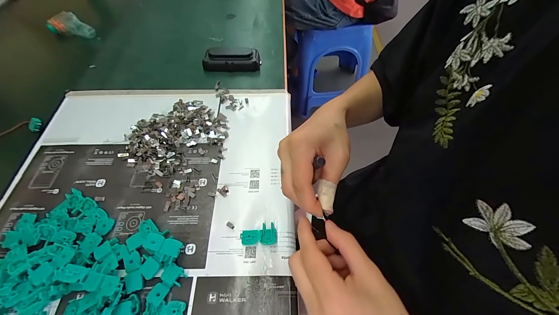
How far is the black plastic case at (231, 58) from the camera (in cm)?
47.2
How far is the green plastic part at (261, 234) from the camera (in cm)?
30.1
